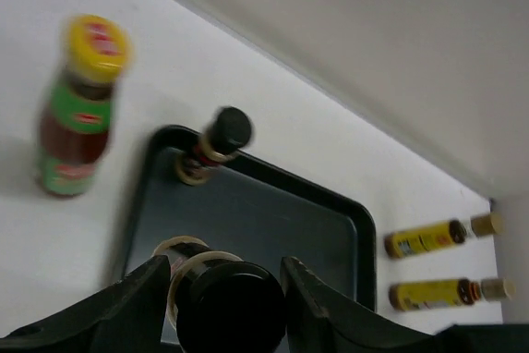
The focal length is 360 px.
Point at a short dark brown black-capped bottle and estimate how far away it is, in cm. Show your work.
Location: (229, 134)
Edges: (200, 135), (228, 161)
Apparent size = √((228 − 200)² + (161 − 135)²) = 38 px
Physical size ≈ 3.5 cm
Depth = focal length × physical size ÷ apparent size = 360 × 3.5 ÷ 38 = 33.2 cm
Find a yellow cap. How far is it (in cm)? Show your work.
Location: (98, 46)
Edges: (83, 76), (108, 20)
Apparent size = √((108 − 83)² + (76 − 20)²) = 61 px
Physical size ≈ 3.3 cm
Depth = focal length × physical size ÷ apparent size = 360 × 3.3 ÷ 61 = 19.5 cm
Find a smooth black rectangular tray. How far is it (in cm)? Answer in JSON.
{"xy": [256, 211], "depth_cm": 44.4}
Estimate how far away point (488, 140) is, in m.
0.63
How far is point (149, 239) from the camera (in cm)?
36.6
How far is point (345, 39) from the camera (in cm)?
50.1
